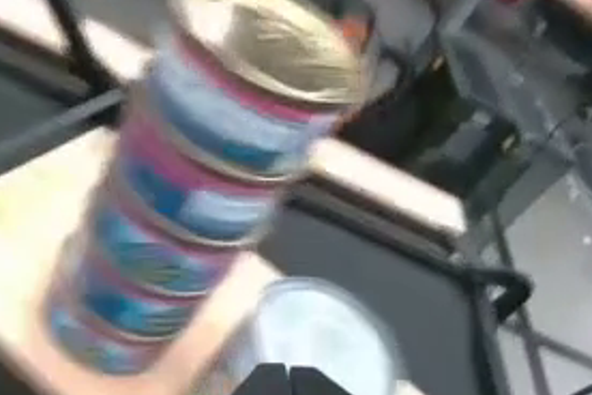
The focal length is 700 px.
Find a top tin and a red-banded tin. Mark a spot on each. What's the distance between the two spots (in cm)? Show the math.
Top tin: at (258, 28), depth ≈ 27.7 cm
Red-banded tin: at (206, 205), depth ≈ 29.5 cm
Offset in the image plane ≈ 7.2 cm
Depth offset = 29.5 - 27.7 = 1.8 cm
Total distance = √(offset in the image plane² + depth offset²) = √(7.2² + 1.8²) = 7.4 cm
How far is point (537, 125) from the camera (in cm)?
237.4
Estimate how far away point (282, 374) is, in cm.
10.1
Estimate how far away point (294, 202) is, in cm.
82.7
